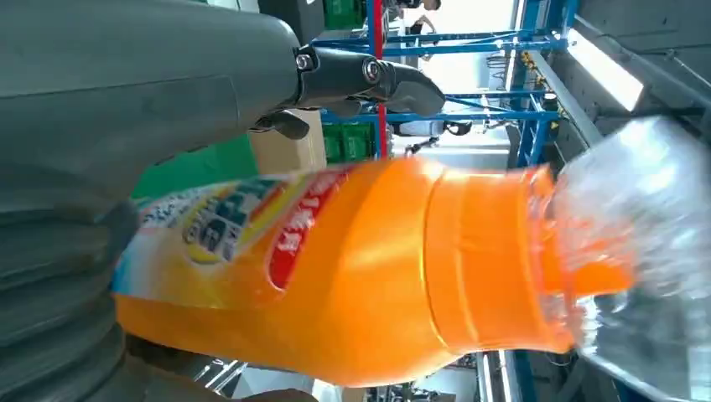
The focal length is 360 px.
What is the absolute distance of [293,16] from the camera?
2.916 feet

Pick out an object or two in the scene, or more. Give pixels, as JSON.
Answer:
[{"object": "orange juice bottle", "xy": [361, 269]}]
